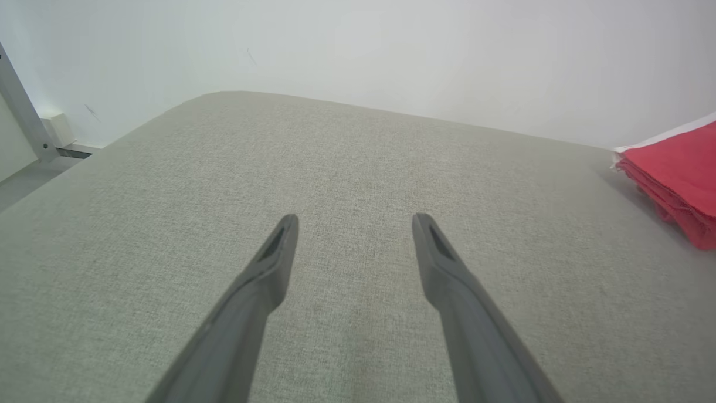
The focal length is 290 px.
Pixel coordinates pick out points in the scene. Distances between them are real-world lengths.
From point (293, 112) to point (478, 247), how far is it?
0.308 m

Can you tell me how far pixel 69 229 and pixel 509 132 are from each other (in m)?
0.529

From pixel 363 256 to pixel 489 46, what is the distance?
54.6 centimetres

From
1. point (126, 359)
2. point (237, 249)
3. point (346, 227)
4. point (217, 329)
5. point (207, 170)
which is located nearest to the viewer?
point (217, 329)

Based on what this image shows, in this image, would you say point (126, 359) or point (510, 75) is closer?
point (126, 359)

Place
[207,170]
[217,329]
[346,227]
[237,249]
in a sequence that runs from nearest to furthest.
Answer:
[217,329], [237,249], [346,227], [207,170]

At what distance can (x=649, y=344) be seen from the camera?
0.184m

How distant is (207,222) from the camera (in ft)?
0.728

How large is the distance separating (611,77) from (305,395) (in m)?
0.764

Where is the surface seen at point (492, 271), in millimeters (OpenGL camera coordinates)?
(102, -53, -212)

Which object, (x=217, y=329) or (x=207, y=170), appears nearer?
(x=217, y=329)

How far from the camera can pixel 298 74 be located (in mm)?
618

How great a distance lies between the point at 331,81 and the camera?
62.1 cm

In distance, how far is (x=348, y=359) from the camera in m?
0.163

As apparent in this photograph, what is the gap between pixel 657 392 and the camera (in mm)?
163

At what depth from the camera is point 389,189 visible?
271 millimetres

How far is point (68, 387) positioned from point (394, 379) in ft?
0.599

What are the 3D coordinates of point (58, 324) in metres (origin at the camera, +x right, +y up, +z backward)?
(-0.183, -0.075, -0.157)

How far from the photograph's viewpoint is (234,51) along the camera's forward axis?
0.601m

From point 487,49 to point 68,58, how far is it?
943mm

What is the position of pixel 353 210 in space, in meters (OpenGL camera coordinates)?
(-0.003, -0.007, -0.245)

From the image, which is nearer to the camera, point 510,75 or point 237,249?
point 237,249

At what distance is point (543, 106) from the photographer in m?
0.607
